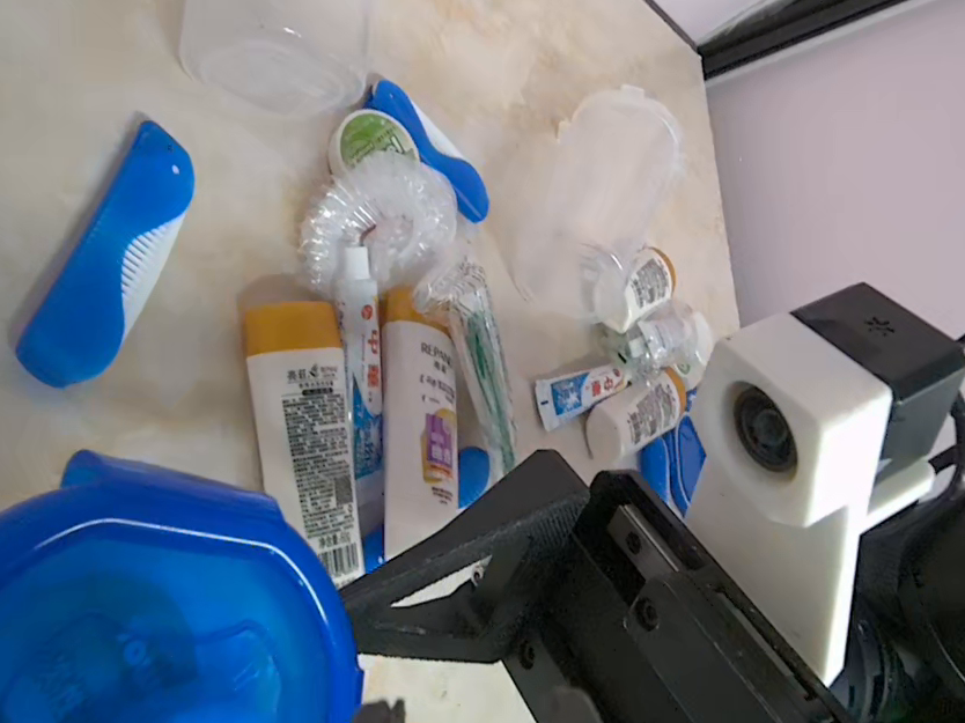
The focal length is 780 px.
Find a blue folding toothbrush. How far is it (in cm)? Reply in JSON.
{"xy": [103, 258], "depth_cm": 26.4}
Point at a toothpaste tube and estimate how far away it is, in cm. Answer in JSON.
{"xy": [571, 397], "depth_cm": 48.6}
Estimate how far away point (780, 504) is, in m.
0.161
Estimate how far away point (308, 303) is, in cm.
31.6
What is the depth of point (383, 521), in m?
0.322
